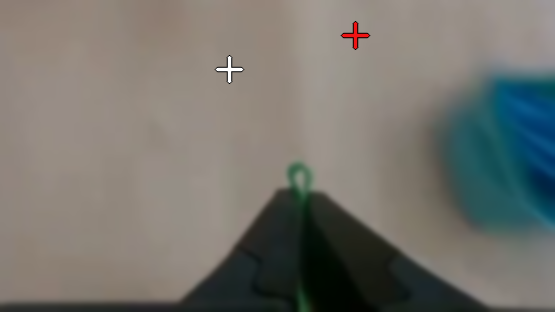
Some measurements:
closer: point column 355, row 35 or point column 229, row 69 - point column 229, row 69
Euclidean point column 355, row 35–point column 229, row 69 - 0.10 metres
